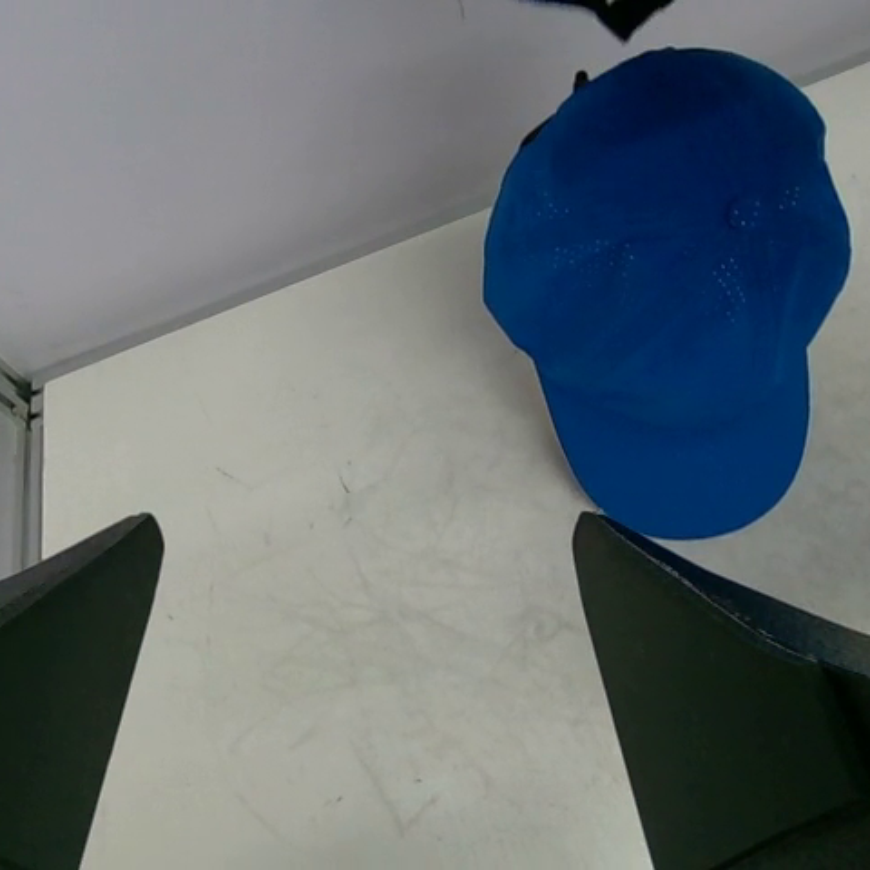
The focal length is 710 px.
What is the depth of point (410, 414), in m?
0.56
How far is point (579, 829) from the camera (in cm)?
39.7
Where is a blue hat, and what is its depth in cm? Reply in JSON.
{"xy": [667, 243], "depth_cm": 32.2}
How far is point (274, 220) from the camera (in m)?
0.64
